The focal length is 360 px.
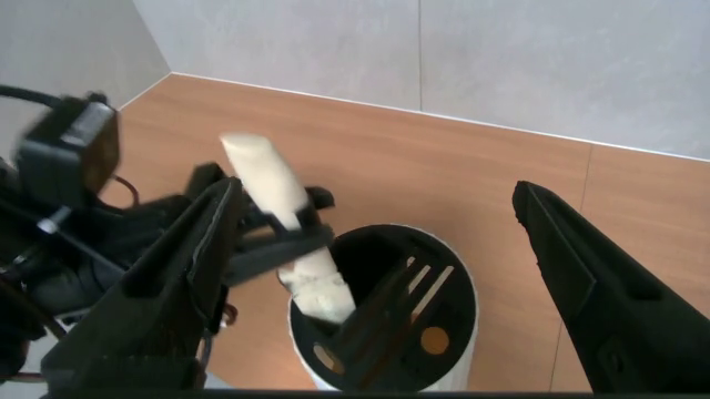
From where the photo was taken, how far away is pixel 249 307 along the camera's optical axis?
0.523m

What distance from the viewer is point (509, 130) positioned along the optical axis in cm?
65.3

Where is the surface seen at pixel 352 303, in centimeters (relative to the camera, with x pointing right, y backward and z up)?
(-0.1, -28.9, -8.3)

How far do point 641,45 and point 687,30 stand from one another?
0.044 meters

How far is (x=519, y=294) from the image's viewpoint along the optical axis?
47.8cm

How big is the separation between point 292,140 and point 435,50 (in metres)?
0.334

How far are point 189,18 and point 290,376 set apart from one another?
81.1 centimetres

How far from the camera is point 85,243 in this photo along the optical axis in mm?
223

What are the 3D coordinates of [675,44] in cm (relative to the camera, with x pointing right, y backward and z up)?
(41.1, -45.8, 19.8)

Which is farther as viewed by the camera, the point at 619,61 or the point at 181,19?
the point at 181,19

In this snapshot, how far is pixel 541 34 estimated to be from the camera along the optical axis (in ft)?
1.707

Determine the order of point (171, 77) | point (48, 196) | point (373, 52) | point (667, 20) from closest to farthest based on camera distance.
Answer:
point (48, 196), point (667, 20), point (373, 52), point (171, 77)

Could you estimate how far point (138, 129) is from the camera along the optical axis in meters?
0.931

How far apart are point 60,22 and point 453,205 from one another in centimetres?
92.5

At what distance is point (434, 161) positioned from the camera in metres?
0.662

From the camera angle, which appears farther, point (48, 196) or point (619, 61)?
point (619, 61)

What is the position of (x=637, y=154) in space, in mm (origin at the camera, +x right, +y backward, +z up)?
(457, -578, 72)

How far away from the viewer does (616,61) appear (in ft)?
1.644

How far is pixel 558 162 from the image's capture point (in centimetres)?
59.7

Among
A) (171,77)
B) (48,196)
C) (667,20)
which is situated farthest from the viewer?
(171,77)

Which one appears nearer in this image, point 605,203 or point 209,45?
point 605,203

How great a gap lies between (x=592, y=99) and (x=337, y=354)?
1.786 feet

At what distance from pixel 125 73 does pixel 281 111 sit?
0.456 metres
